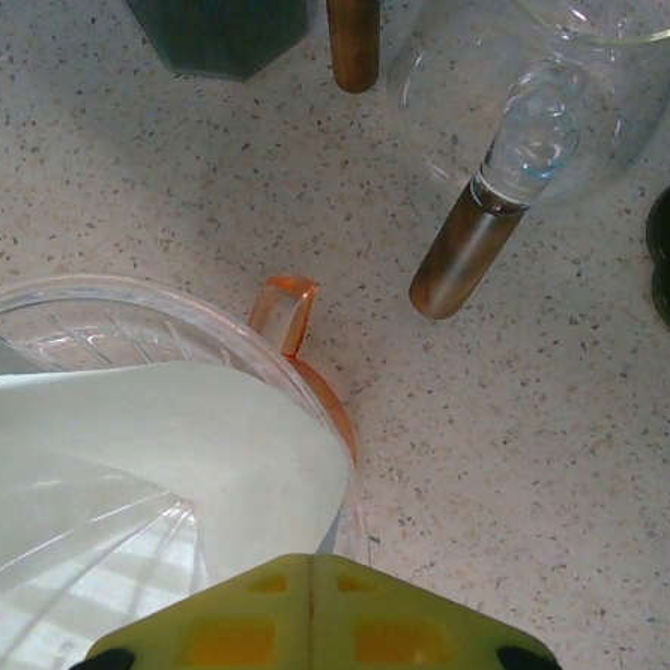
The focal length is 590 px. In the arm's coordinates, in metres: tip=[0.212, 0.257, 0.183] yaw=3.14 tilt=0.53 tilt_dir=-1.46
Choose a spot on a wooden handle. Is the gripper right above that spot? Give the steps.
Wooden handle: at (461, 256)
Spot straight below the gripper: (336, 469)
Error right in the picture ≈ 0.044 m
Error up in the picture ≈ 0.078 m
Picture right, in the arm's axes = (cos(yaw), sin(yaw)) = (cos(3.14), sin(3.14)) = (-1.000, 0.002)
Picture up, in the arm's axes = (-sin(yaw), cos(yaw)) = (-0.002, -1.000)
Move = error right × picture right + error up × picture up = 0.044 × (-1.000, 0.002) + 0.078 × (-0.002, -1.000) = (-0.044, -0.078) m
Target = tip + move = (0.212, 0.257) + (-0.044, -0.078) = (0.168, 0.179) m
Length of the move = √((-0.044)² + (-0.078)²) = 0.090 m
Lined up (within 0.02 m)? 0.090 ≥ 0.02, so no
